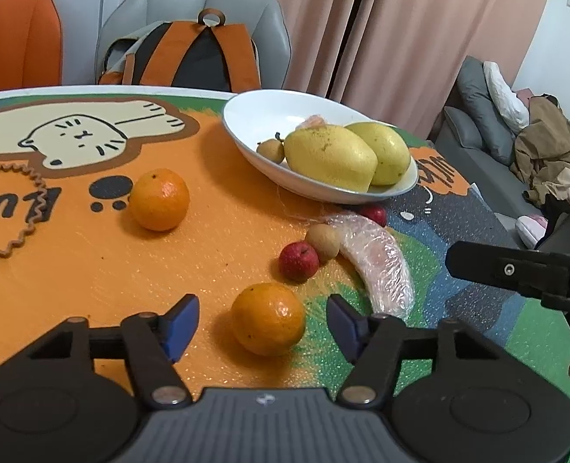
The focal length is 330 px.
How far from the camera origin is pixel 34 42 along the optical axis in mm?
566

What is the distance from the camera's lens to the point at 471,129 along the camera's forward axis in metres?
1.676

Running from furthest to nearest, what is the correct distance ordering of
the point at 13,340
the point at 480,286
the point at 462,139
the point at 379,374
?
the point at 462,139 > the point at 480,286 > the point at 13,340 > the point at 379,374

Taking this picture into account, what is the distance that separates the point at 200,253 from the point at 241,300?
0.213 feet

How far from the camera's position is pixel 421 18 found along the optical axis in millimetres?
1307

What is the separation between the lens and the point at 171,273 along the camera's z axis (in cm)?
19.1

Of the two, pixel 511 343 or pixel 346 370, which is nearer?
pixel 346 370

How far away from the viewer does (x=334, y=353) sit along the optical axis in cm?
18.2

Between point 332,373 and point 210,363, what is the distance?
0.226ft

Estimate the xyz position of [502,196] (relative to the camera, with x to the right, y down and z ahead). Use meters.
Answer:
(1.138, -0.172, 1.397)

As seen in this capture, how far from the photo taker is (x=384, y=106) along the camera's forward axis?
66.19 inches

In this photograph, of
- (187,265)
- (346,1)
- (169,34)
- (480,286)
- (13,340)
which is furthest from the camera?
(346,1)

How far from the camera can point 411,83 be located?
62.97 inches

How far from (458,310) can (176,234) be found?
22.8cm

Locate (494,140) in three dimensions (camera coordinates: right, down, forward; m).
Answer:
(1.281, -0.534, 1.605)

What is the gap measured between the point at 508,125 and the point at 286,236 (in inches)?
80.11

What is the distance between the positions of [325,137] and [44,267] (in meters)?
0.225

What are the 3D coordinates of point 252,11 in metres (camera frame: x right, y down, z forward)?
(-0.072, -0.534, 0.651)

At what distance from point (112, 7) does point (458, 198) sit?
3.318 ft

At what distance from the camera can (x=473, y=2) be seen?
4.162 ft

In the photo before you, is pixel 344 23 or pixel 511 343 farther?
pixel 344 23

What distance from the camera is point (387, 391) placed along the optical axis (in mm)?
63

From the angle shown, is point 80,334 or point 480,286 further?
point 480,286
